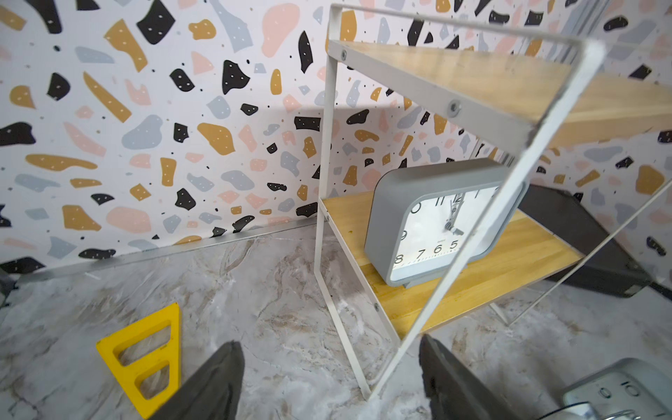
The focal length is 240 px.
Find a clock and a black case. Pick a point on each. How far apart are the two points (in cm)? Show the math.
Clock: at (430, 200), depth ≈ 18.1 cm
Black case: at (603, 273), depth ≈ 44.1 cm
Difference across the image ≈ 44.8 cm
Depth difference = 44.1 - 18.1 = 26.0 cm
Straight-line distance = √(difference across the image² + depth difference²) = √(44.8² + 26.0²) = 51.8 cm
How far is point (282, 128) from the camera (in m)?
0.42
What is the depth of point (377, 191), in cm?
20.0
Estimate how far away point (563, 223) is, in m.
0.52
